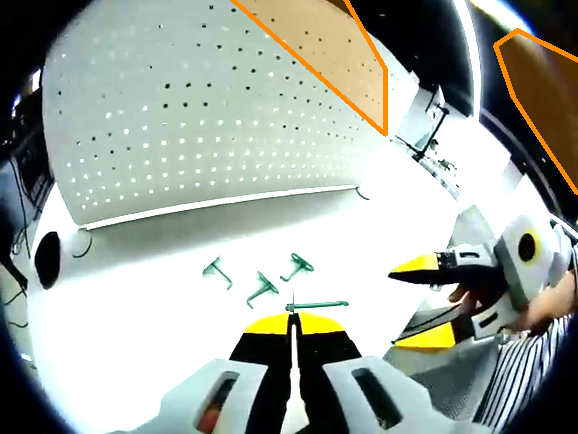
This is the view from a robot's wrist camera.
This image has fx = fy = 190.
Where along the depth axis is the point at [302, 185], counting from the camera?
41.9cm

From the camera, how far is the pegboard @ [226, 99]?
19.6cm

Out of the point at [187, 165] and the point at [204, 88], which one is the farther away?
the point at [187, 165]

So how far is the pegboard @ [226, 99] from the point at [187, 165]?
10.8cm

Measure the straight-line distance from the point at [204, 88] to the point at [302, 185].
29.2cm

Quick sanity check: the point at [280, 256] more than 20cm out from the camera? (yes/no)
yes

